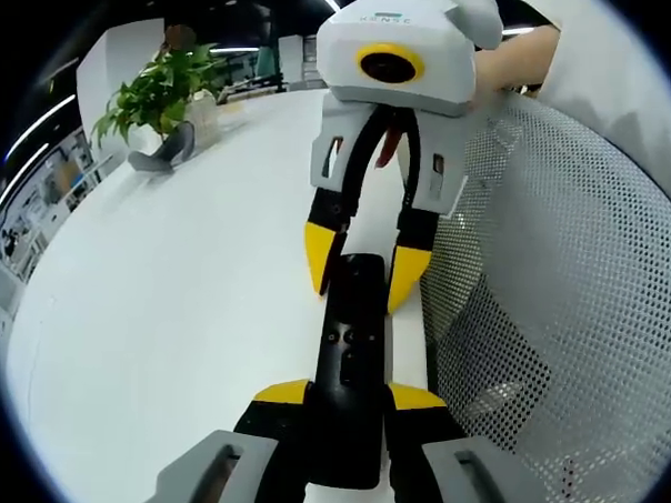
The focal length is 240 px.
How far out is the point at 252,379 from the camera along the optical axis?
0.123 m

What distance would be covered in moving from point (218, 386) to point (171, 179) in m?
0.410

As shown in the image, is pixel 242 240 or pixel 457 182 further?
pixel 242 240

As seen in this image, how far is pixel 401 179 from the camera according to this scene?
0.279 metres

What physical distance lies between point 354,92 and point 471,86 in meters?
0.058

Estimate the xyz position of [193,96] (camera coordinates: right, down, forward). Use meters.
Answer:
(-0.329, -0.359, 0.375)

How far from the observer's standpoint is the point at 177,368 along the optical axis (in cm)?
12.5

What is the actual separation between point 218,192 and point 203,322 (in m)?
0.199

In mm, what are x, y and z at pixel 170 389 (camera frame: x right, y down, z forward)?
(-119, 93, 113)

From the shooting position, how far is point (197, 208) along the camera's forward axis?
0.266 metres

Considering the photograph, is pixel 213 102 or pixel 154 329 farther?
pixel 213 102

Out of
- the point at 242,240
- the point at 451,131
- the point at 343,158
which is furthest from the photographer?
the point at 242,240

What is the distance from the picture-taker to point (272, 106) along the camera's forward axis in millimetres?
784

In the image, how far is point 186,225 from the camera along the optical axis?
0.790ft

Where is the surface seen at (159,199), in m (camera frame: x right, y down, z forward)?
(-0.297, -0.092, 0.307)

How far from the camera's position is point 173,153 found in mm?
414

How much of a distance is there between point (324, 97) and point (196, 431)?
0.726 ft

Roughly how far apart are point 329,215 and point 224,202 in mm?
190

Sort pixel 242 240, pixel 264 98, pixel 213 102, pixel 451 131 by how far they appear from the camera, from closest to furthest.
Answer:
pixel 451 131 → pixel 242 240 → pixel 213 102 → pixel 264 98

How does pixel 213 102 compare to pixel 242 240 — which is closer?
pixel 242 240

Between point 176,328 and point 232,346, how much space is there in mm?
58

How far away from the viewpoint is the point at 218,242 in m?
0.214

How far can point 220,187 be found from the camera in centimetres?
29.9
